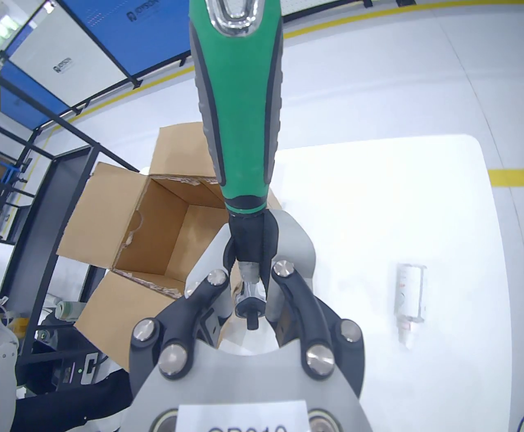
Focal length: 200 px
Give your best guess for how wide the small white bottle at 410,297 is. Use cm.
My estimate is 4.9 cm.
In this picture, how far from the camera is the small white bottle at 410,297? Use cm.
Its depth is about 31.7 cm.
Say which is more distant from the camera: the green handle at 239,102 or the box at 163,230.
I'd go with the box.
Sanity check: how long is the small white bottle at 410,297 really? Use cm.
close to 14.0 cm
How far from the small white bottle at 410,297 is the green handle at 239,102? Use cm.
About 40.5 cm, straight-line.
